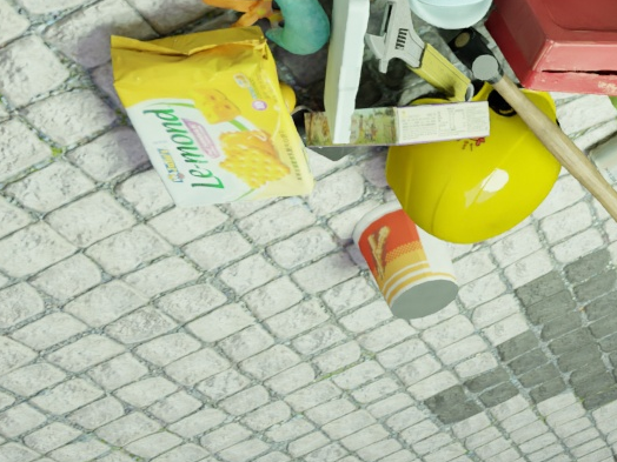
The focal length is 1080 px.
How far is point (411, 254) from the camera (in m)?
1.38
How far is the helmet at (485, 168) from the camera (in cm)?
132.0
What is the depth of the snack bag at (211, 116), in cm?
110.8
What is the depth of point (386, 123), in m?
1.16
